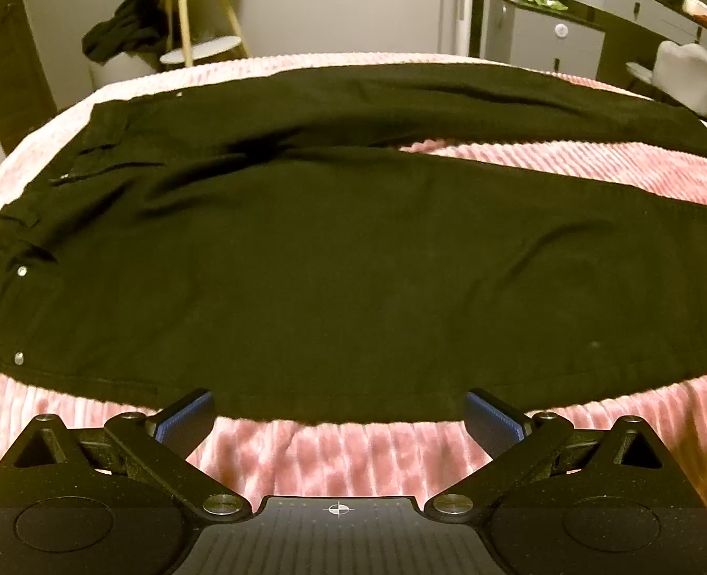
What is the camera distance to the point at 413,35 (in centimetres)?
152.9

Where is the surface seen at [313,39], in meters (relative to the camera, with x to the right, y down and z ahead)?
(-0.176, -1.160, 1.573)

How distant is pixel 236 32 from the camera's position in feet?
4.819

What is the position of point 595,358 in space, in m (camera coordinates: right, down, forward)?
(0.155, 0.043, 0.213)

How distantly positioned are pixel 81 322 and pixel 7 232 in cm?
14.9

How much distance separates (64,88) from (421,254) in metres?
2.482

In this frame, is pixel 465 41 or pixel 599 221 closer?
pixel 599 221

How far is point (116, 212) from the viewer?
0.907 feet

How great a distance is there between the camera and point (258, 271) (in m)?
0.257

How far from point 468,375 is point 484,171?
0.197 meters

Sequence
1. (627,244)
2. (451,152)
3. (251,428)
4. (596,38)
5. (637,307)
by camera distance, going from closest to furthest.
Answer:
(251,428), (637,307), (627,244), (451,152), (596,38)

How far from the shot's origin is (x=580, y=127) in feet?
1.282

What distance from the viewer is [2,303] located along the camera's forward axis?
0.737 ft

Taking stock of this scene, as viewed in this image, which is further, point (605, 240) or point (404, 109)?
point (404, 109)

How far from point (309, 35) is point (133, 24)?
32.11 inches

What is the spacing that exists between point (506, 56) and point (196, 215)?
1.440m

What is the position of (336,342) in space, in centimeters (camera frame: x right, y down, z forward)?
(-1.0, 3.2, 22.5)

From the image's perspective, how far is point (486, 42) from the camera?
1320 millimetres

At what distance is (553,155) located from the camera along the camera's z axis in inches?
14.32

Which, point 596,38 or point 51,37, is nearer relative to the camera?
point 596,38

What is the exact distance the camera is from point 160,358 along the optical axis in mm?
214

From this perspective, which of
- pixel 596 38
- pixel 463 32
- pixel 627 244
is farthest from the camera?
pixel 463 32

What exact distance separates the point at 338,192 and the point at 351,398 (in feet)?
0.558
